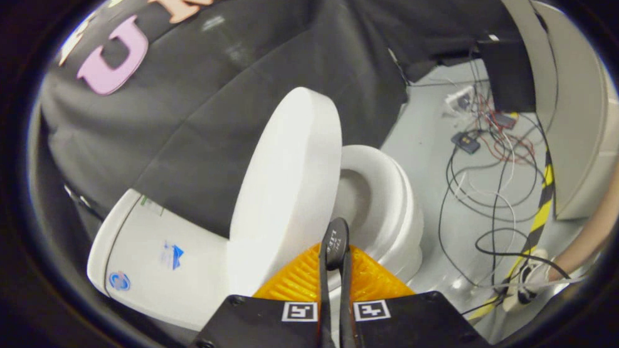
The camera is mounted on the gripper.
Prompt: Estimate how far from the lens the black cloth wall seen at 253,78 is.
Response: 0.635 m

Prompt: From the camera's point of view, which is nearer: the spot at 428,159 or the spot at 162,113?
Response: the spot at 162,113

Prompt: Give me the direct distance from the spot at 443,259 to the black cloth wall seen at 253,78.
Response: 0.890 m

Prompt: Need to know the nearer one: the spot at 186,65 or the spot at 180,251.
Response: the spot at 180,251

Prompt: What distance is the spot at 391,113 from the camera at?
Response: 0.996 m

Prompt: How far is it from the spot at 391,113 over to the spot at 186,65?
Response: 0.995 m

